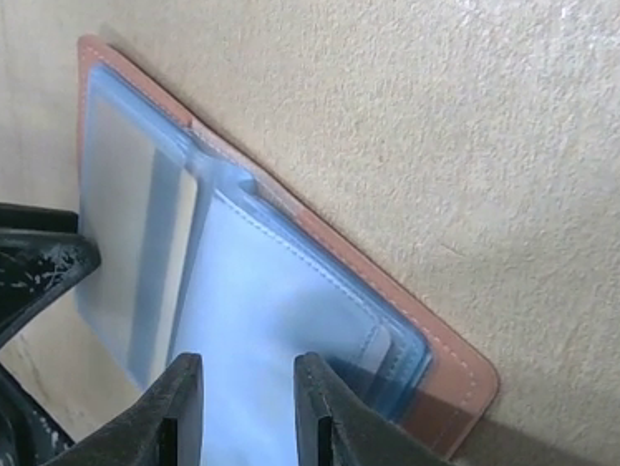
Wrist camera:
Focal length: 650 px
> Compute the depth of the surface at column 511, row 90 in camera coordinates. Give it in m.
0.112m, roughly.
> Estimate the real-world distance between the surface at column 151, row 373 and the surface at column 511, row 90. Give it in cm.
They're about 14.9cm apart.
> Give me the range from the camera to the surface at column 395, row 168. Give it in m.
About 0.133m from the camera.
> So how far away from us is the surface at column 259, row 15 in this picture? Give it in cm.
Roughly 15.2cm from the viewpoint.
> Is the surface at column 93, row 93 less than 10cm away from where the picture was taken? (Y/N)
N.
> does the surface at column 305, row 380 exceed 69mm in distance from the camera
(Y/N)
Y.
